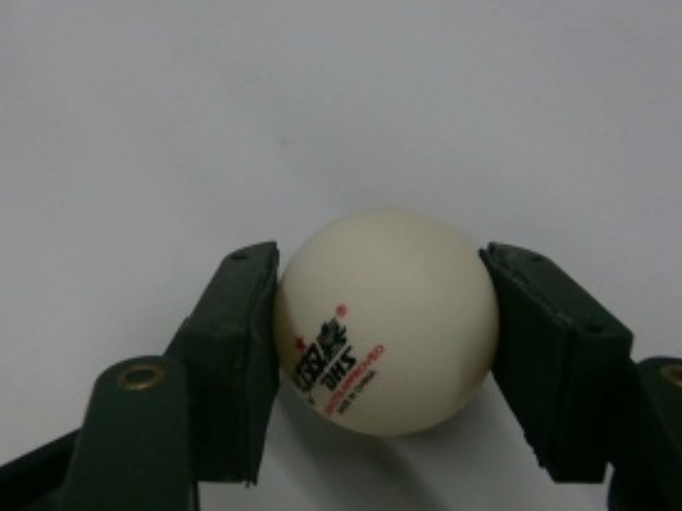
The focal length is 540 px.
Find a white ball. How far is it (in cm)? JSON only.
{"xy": [386, 307], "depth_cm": 7.5}
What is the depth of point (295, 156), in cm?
13.4
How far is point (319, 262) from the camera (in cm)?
8.1
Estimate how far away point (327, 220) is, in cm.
12.7
